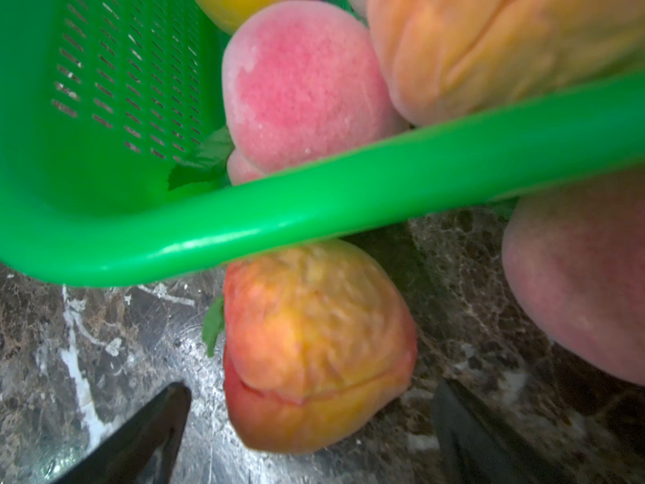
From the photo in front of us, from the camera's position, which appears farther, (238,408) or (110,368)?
(110,368)

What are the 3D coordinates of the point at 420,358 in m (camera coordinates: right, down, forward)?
(0.045, 0.050, 0.127)

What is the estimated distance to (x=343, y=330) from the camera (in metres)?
0.08

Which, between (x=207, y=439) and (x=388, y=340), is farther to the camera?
(x=207, y=439)

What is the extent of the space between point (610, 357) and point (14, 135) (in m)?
0.18

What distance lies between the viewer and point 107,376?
150 mm

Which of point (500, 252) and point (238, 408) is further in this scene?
point (500, 252)

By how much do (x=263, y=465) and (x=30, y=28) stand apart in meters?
0.18

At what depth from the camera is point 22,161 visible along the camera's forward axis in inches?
2.77

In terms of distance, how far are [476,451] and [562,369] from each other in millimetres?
72

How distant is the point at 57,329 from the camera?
164mm

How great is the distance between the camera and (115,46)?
11.7cm

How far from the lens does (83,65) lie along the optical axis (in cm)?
10.1

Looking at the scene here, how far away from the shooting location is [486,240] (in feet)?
0.45

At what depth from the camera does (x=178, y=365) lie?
0.14 metres

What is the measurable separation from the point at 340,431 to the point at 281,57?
10.6 cm

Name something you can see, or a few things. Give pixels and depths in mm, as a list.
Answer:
- orange-red peach [317,347]: 73 mm

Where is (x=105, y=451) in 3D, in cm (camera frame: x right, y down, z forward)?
(-5.1, 4.6, 6.2)
